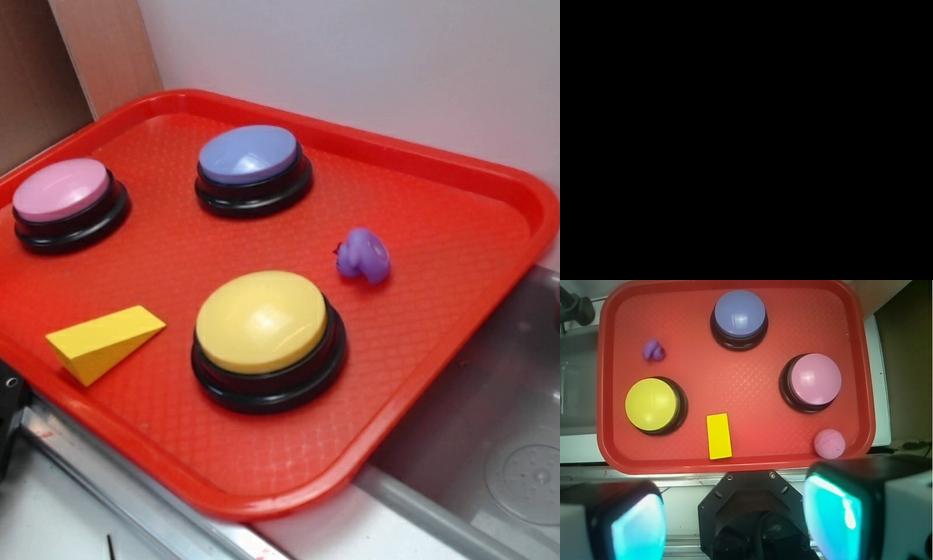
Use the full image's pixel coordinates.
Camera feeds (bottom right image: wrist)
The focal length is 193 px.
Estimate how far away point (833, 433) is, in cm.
25.1
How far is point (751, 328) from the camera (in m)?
0.254
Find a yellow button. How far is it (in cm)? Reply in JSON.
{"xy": [652, 404], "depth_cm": 24.4}
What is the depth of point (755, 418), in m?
0.279
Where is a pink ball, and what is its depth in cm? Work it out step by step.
Location: (829, 444)
Opposite edges: (813, 443), (845, 443)
Size in the image = 845 - 813 = 32 px
Actual size ≈ 4.0 cm
Distance from the camera = focal length * actual size / size in the image = 193 * 4.0 / 32 = 24.1 cm
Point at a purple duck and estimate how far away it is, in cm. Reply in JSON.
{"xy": [652, 350], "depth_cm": 25.9}
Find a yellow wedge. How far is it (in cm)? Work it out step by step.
Location: (718, 435)
Opposite edges: (716, 414), (721, 458)
Size in the image = sqrt((721 - 716)^2 + (458 - 414)^2) = 44 px
Actual size ≈ 6.0 cm
Distance from the camera = focal length * actual size / size in the image = 193 * 6.0 / 44 = 26.3 cm
